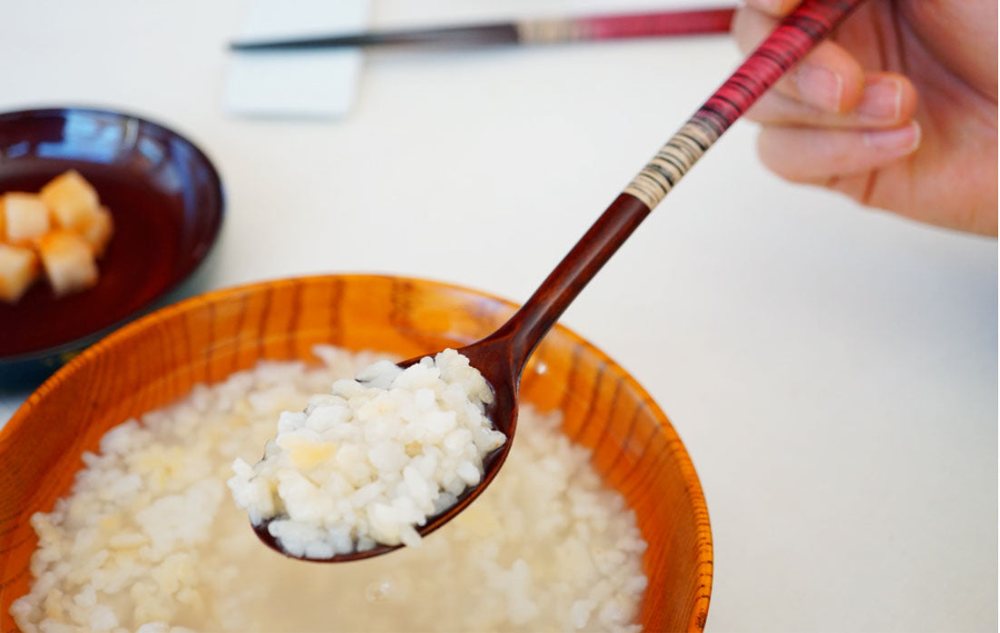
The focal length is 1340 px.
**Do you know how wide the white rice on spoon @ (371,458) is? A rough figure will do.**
That'd be about 34 millimeters.

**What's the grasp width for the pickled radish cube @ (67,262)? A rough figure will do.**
I'd say 16 millimeters.

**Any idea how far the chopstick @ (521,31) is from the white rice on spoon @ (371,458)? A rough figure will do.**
roughly 197 millimeters

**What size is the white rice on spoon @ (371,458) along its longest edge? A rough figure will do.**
51 millimeters, roughly.

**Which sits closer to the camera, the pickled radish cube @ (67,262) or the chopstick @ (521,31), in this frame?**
That would be the pickled radish cube.

